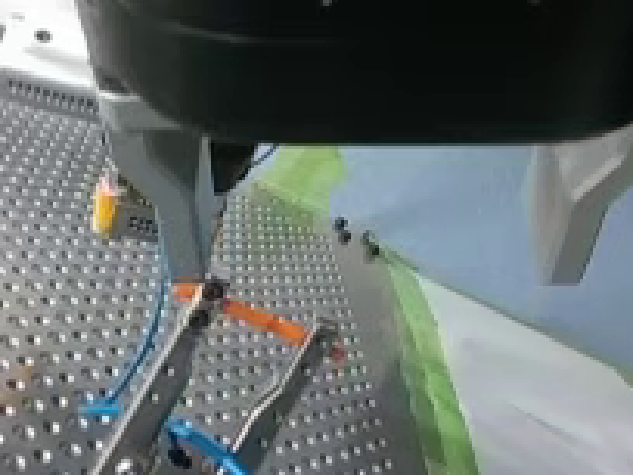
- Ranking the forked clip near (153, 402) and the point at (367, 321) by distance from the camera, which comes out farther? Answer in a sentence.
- Of the forked clip near (153, 402) and the point at (367, 321), the one with the larger depth is the point at (367, 321).
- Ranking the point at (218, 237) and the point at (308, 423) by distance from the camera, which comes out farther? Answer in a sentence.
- Of the point at (218, 237) and the point at (308, 423), the one with the larger depth is the point at (218, 237).
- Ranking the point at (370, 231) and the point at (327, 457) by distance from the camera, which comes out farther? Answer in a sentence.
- Of the point at (370, 231) and the point at (327, 457), the one with the larger depth is the point at (370, 231).
